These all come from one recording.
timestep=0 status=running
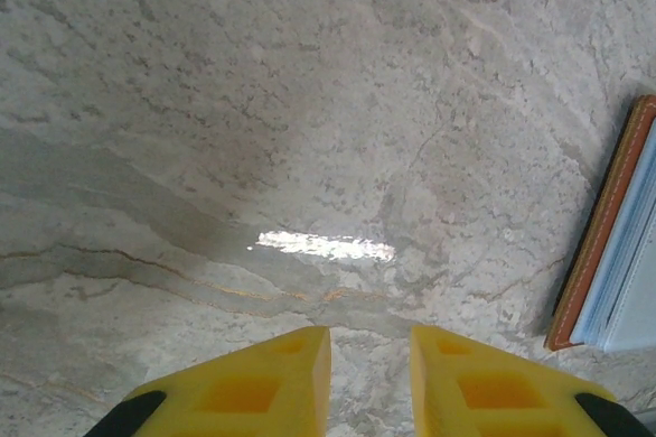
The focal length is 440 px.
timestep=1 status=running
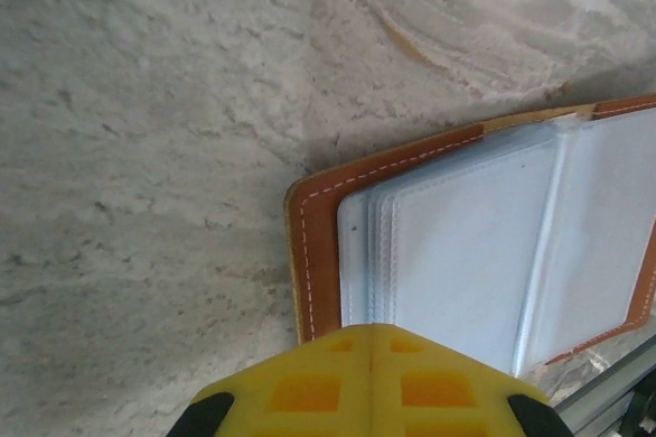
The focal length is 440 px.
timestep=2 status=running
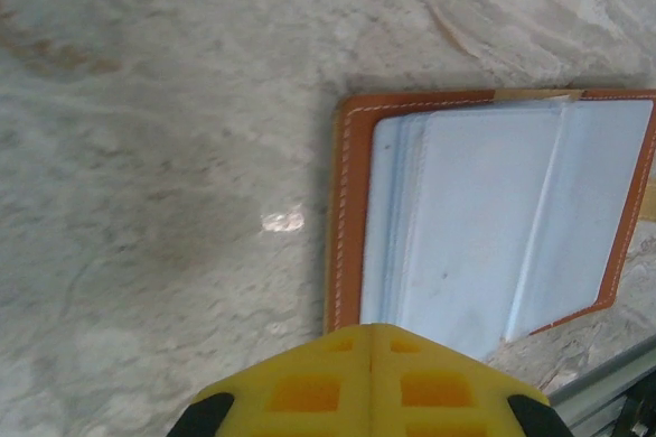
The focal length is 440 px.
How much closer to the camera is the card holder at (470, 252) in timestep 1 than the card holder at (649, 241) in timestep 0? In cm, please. 5.4 centimetres
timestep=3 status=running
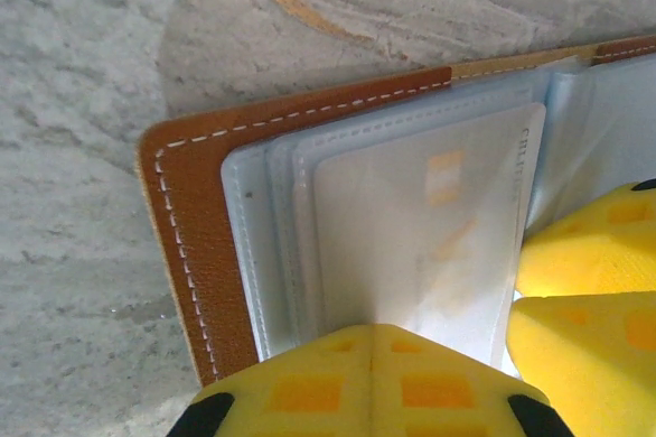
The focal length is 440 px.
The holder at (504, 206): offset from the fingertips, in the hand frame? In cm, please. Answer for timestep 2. 4.3 centimetres to the right, then 0.5 centimetres up, then 5.6 centimetres forward
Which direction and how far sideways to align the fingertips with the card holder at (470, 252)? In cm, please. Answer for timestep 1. 2.5 centimetres to the right
